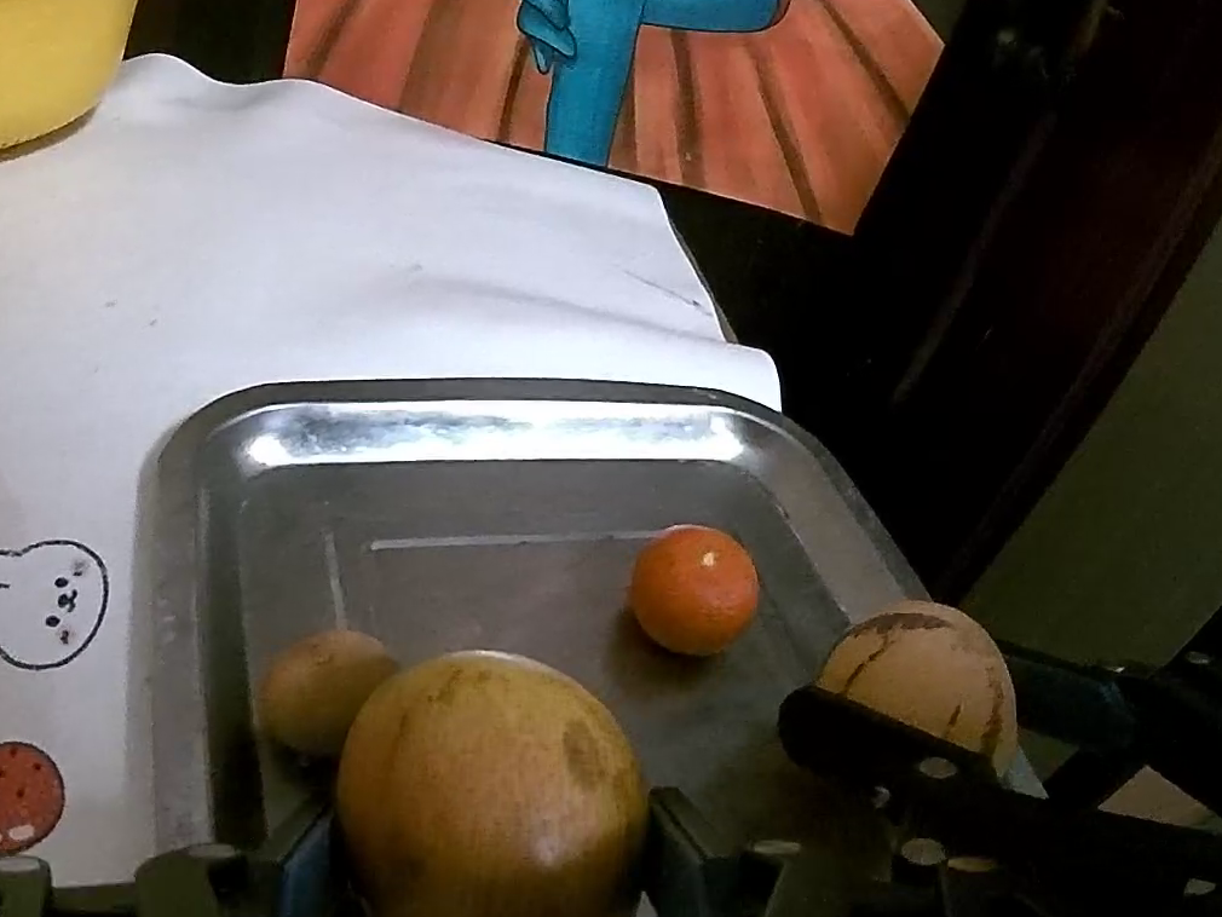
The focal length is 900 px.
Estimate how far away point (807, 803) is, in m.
0.204
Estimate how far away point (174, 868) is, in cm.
9.6
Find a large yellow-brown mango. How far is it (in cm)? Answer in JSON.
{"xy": [494, 830], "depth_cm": 12.2}
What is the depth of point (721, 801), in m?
0.201
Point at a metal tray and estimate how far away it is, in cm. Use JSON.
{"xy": [484, 427], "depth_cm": 26.4}
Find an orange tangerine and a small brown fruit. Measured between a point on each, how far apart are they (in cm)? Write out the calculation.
Orange tangerine: pixel (693, 588), depth ~ 21.4 cm
Small brown fruit: pixel (320, 686), depth ~ 17.4 cm
Difference in the image plane ~ 8.5 cm
Depth difference = 21.4 - 17.4 = 4.0 cm
Total distance = sqrt(difference in the image plane**2 + depth difference**2) = sqrt(8.5**2 + 4.0**2) = 9.4 cm
